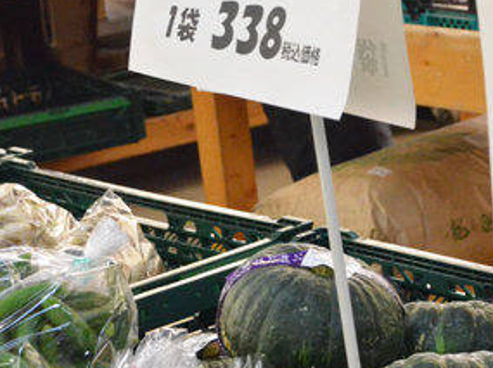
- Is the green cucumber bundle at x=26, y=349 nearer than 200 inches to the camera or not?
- Yes.
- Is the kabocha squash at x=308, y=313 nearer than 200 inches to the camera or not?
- Yes.
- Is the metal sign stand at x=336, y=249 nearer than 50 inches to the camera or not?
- No.
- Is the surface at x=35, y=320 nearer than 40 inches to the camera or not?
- No.
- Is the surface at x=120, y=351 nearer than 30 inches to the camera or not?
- No.
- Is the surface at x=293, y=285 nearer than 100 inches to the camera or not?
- Yes.
